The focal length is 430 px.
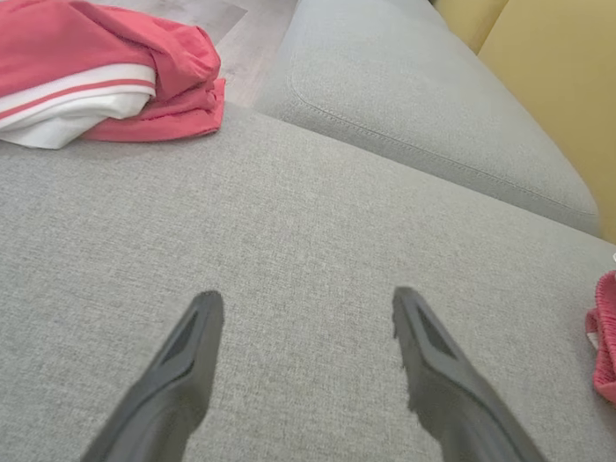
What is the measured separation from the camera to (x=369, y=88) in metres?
0.64

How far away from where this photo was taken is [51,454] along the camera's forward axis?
0.14m

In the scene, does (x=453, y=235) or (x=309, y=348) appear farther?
(x=453, y=235)

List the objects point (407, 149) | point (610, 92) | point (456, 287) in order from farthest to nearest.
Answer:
point (610, 92) > point (407, 149) > point (456, 287)

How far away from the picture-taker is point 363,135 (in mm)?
588

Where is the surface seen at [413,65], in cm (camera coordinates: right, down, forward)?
(18.7, -29.3, 78.8)

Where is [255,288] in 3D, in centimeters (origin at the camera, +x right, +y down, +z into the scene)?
(-2.7, 3.0, 22.0)

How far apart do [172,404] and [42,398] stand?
0.11 metres

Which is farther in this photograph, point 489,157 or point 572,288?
point 489,157

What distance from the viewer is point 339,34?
82.8 cm

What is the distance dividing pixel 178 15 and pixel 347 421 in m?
1.92

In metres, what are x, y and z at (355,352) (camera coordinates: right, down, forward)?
(0.023, 0.060, 0.209)

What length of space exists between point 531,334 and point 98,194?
271 millimetres

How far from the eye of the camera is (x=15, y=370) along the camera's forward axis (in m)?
0.15

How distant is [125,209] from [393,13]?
3.816 ft

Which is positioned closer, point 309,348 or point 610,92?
point 309,348

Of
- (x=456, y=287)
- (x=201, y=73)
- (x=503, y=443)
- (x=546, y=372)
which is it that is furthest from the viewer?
(x=201, y=73)

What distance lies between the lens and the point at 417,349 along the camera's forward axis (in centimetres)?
8.3

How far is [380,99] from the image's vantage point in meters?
0.63

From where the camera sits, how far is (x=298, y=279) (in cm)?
23.5

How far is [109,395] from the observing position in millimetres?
158

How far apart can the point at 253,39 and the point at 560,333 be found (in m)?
1.86

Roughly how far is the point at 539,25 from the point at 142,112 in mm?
1231
